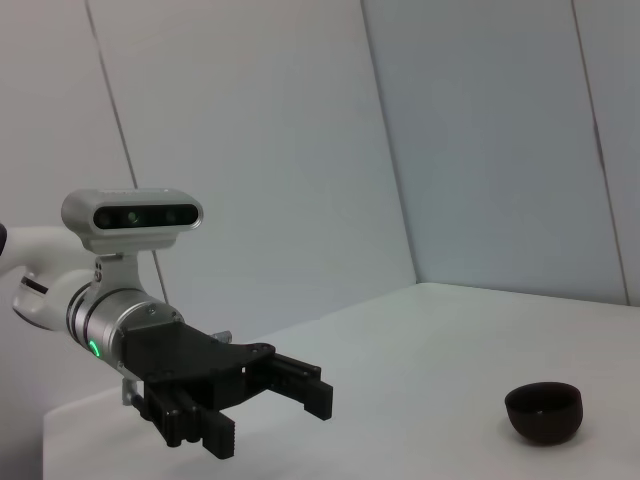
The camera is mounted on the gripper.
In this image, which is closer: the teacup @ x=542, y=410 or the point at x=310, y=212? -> Measured from the camera, the closer of the teacup @ x=542, y=410 and the point at x=310, y=212 is the teacup @ x=542, y=410.
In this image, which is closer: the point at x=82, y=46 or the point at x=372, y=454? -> Measured from the camera, the closer of the point at x=82, y=46 and the point at x=372, y=454 is the point at x=372, y=454.
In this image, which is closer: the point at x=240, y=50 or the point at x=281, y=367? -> Measured from the camera, the closer of the point at x=240, y=50 and the point at x=281, y=367 is the point at x=281, y=367.
